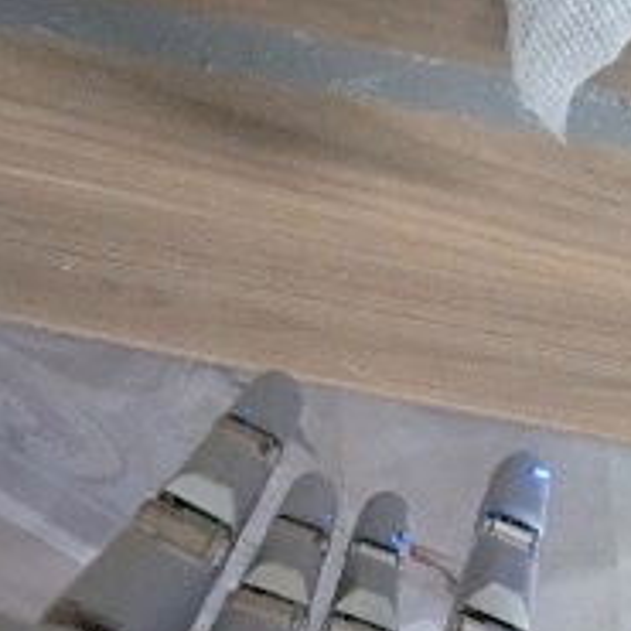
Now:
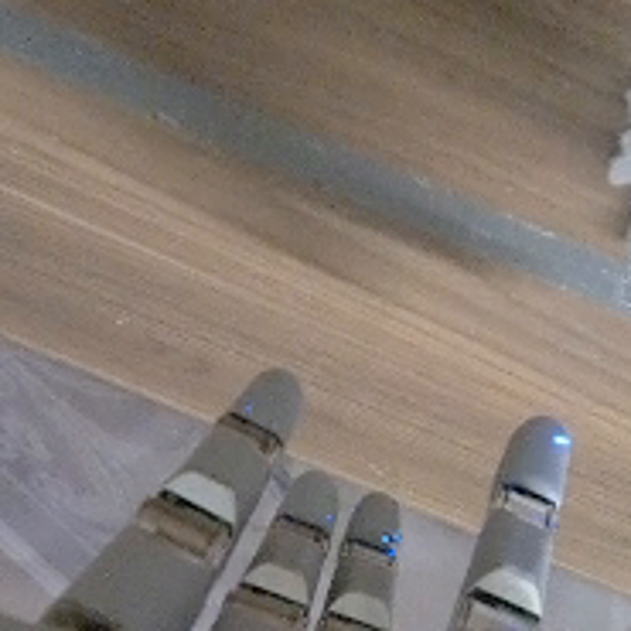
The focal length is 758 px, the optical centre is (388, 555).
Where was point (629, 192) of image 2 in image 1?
out of view
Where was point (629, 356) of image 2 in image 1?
[548, 176]
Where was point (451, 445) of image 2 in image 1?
[411, 320]
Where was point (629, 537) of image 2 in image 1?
[603, 376]
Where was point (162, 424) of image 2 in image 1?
[136, 367]
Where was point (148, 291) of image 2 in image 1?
[82, 227]
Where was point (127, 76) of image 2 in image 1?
out of view
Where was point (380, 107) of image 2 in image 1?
out of view
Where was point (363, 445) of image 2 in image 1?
[330, 342]
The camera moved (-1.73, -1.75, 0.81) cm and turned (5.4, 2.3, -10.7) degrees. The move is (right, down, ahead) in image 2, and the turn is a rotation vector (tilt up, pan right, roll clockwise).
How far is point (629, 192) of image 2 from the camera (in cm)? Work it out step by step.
In image 1: out of view, so can't triangulate
Estimated depth ~ 17.2 cm
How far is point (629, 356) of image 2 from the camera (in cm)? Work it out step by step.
In image 1: (548, 176)
Lens distortion: small, but non-square pixels can throw off triangulation
Estimated depth ~ 23.0 cm
